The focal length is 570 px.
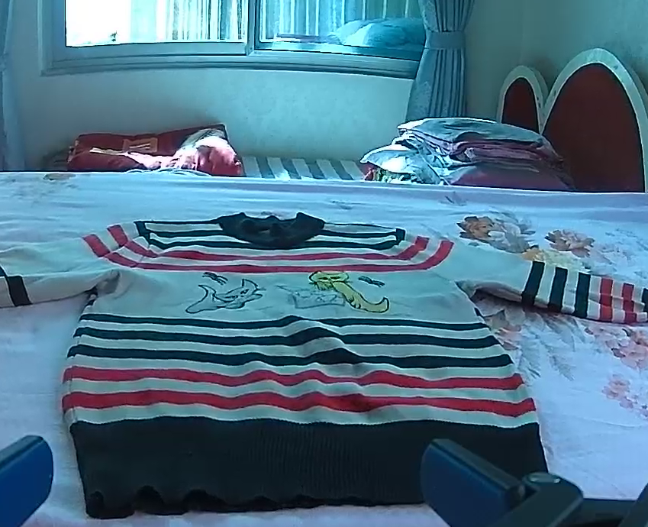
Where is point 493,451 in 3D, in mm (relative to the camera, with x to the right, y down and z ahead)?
(143, 150, 436)

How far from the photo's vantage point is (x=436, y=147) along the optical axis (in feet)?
5.731

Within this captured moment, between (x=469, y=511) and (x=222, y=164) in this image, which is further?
(x=222, y=164)

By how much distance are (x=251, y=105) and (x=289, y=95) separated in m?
0.169

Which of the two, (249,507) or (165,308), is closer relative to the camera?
(249,507)

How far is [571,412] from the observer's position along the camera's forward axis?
1.647ft

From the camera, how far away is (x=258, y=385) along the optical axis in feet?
1.600

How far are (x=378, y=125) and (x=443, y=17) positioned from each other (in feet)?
1.881

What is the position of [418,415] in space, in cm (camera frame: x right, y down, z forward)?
(8.3, 12.7, 47.0)

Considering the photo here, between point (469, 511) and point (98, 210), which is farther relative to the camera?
point (98, 210)

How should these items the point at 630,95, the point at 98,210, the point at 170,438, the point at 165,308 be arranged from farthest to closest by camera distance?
the point at 630,95
the point at 98,210
the point at 165,308
the point at 170,438

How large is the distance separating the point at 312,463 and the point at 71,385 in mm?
215

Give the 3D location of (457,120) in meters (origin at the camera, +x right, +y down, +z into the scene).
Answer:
(0.465, -0.490, 1.876)

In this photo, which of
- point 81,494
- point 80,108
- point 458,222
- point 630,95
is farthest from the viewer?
point 80,108

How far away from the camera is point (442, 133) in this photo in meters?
1.732

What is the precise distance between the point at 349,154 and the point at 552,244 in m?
1.678

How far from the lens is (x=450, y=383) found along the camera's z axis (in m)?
0.523

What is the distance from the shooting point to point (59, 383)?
0.455m

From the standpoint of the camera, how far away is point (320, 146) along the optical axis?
97.57 inches

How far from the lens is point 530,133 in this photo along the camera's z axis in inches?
73.26

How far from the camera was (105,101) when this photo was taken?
7.296 ft

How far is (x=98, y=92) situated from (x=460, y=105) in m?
1.575

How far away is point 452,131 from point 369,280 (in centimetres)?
116.2
